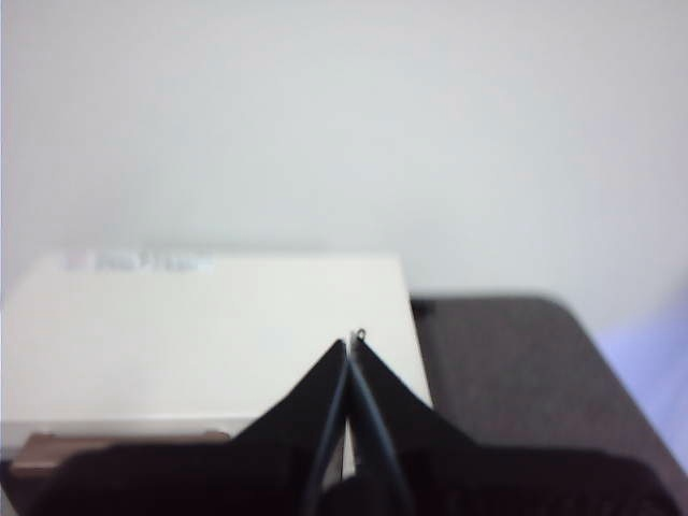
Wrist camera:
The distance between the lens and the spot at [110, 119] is 0.584 m.
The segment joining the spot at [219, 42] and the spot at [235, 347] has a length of 0.351 m.
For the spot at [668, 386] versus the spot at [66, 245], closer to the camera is the spot at [66, 245].
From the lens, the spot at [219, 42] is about 0.538 m away.
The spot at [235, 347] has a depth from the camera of 0.378 m.
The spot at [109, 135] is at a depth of 0.596 m.
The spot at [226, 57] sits 0.548 m from the camera.
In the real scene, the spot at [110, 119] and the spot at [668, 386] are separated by 1.063 m, point to point.
